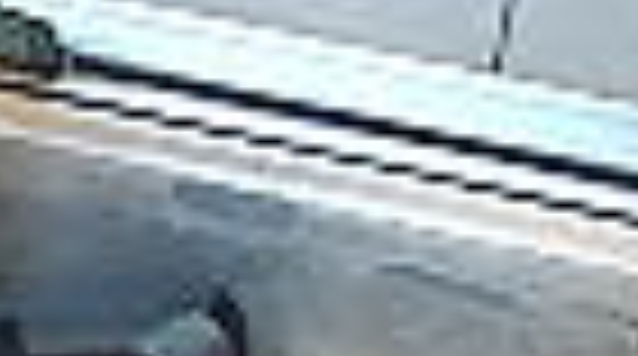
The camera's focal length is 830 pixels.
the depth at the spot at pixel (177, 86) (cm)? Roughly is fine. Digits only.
110
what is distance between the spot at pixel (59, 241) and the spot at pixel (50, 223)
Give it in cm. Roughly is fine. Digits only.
3
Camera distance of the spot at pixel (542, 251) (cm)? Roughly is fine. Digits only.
101
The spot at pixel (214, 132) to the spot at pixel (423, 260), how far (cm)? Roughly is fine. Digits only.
31
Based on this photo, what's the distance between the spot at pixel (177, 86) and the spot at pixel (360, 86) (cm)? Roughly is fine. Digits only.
23
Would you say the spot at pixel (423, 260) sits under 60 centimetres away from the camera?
nope
